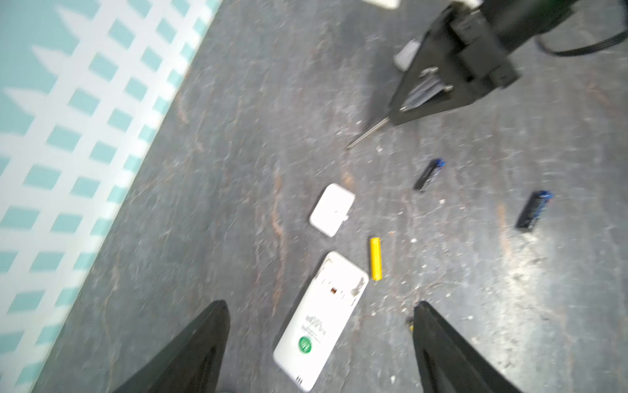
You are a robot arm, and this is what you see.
[request] Estimate the distance between the camera and the spot at (64, 183).
A. 67.9 cm
B. 17.8 cm
C. 132.6 cm
D. 34.7 cm
[reply] D
[request] From this vantage point, how far off is the spot at (465, 19)?
A. 15.6 cm
B. 36.4 cm
C. 23.8 cm
D. 55.6 cm
[reply] A
[request] Find the depth of the spot at (304, 153).
A. 31.5 cm
B. 4.3 cm
C. 16.3 cm
D. 8.4 cm
[reply] A
